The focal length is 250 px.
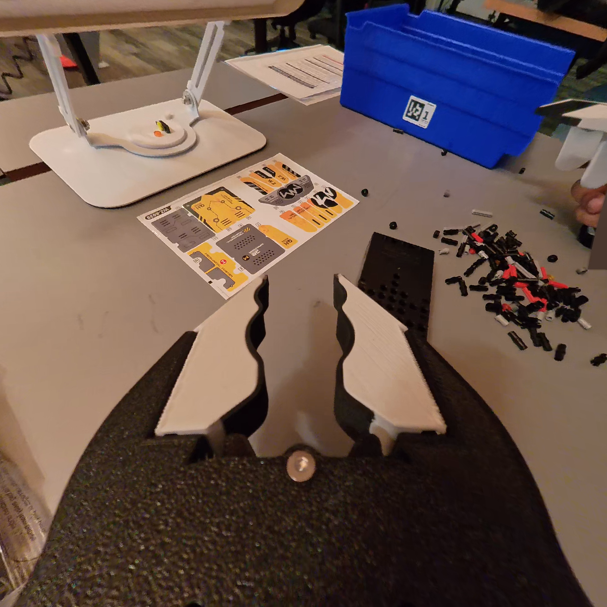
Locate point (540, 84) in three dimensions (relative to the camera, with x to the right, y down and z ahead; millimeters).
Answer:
(266, -245, 286)

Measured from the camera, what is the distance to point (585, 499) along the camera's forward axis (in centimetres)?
15.6

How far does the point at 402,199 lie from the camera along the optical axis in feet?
1.006

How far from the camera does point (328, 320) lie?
205mm

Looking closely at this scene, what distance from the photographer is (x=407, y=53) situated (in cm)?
33.4

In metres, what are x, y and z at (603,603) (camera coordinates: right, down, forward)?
(0.155, 0.155, 0.132)

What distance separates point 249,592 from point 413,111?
50.1cm

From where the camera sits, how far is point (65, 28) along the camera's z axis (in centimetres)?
15.4

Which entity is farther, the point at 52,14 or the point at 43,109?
the point at 43,109

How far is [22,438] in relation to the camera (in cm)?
14.1

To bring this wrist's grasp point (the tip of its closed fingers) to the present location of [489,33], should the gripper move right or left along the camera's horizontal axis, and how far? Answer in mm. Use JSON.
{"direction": "right", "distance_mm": 301}

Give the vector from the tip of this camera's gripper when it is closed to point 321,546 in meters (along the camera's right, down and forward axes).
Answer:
(0.003, 0.054, -0.111)

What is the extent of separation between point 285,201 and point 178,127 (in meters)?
0.173

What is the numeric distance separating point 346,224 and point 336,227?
0.014m

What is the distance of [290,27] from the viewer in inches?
85.66

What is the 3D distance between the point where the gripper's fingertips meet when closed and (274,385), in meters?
0.076

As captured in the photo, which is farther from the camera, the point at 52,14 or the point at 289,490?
the point at 52,14

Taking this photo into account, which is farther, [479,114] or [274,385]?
[479,114]

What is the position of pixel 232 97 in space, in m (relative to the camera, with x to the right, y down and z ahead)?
(-0.112, -0.326, 0.403)

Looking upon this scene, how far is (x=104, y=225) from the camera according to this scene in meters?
0.231

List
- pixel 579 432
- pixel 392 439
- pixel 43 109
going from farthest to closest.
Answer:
pixel 43 109
pixel 579 432
pixel 392 439

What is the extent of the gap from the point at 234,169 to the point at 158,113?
14.9cm

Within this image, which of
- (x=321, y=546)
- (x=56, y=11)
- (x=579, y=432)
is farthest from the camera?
(x=579, y=432)

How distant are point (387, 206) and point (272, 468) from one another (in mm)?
302

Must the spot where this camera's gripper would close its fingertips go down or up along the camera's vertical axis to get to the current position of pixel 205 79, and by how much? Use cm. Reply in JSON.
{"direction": "up", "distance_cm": 24.7}

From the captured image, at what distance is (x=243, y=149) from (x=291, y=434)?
0.326 meters

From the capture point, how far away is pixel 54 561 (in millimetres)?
43
